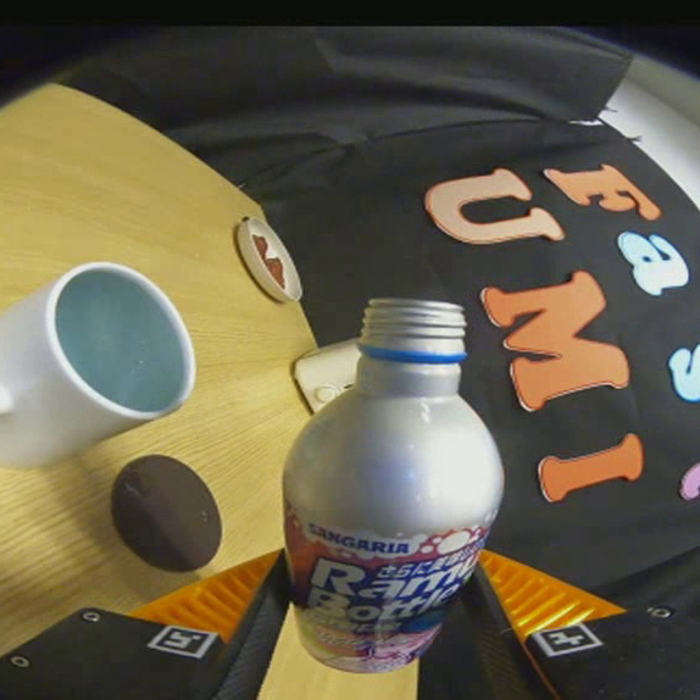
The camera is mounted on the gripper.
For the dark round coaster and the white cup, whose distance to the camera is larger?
the dark round coaster
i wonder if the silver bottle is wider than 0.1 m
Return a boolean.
false
